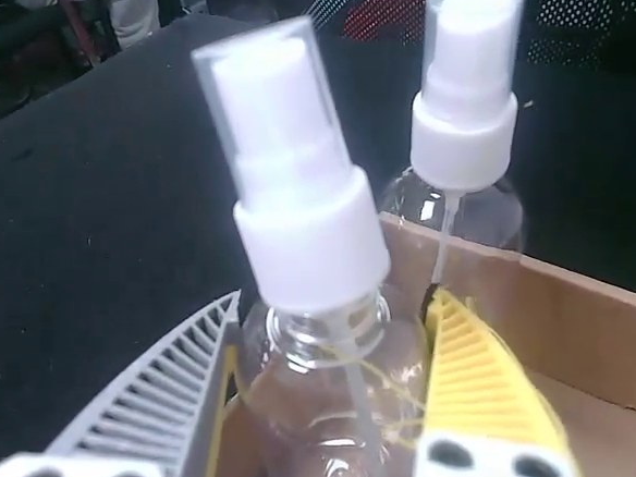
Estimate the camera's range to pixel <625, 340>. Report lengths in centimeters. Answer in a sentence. Seen from the camera, pixel <625, 340> lies at a depth of 16.1 cm.
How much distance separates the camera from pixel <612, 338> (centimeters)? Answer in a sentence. Pixel <612, 338> sits 16.4 cm from the camera.
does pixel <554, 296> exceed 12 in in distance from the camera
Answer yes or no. no
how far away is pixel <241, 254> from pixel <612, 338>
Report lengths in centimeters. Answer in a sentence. The vector from pixel <612, 338> to pixel <241, 254> has a length of 17.1 cm.
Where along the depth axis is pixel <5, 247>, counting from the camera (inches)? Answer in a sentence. Pixel <5, 247> is at a depth of 11.2 in.
